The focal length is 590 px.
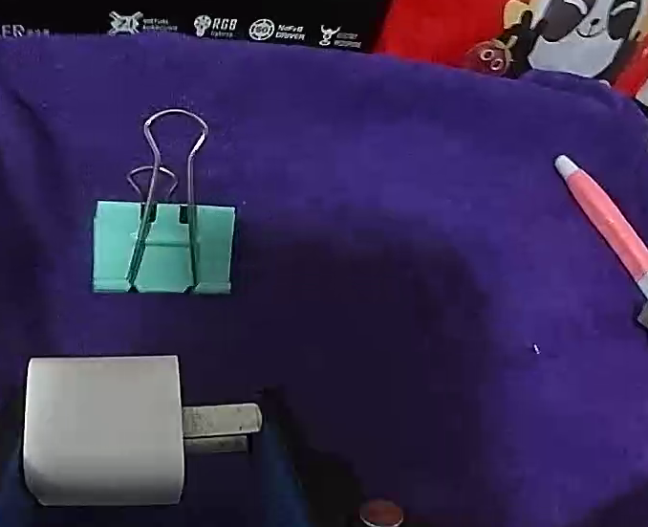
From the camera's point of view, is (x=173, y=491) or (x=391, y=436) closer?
(x=173, y=491)

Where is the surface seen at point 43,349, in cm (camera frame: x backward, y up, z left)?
(-14.1, -2.3, 7.3)

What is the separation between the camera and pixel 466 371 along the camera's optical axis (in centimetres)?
19.8

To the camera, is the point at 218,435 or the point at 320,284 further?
the point at 320,284

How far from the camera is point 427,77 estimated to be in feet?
0.802

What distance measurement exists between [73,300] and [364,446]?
9.5cm

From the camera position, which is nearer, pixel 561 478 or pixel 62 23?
pixel 561 478

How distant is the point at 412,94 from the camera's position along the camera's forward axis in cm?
24.4

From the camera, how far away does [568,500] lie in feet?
0.598

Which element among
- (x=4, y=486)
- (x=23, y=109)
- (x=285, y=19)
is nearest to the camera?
(x=4, y=486)

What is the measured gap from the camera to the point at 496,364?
204 mm

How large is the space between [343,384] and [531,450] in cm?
7.4

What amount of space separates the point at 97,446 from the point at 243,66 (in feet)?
0.512

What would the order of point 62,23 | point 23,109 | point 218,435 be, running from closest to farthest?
point 218,435, point 23,109, point 62,23

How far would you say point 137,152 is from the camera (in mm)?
194

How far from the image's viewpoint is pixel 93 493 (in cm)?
9.1

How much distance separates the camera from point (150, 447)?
0.093 m

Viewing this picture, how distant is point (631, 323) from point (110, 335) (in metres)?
0.228

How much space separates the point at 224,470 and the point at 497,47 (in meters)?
0.245

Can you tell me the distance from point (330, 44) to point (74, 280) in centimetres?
17.8

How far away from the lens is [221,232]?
172 millimetres

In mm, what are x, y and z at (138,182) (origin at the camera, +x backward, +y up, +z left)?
(-190, 28, 62)

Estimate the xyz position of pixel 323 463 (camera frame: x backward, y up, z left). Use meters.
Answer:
(-0.095, -0.033, -0.001)
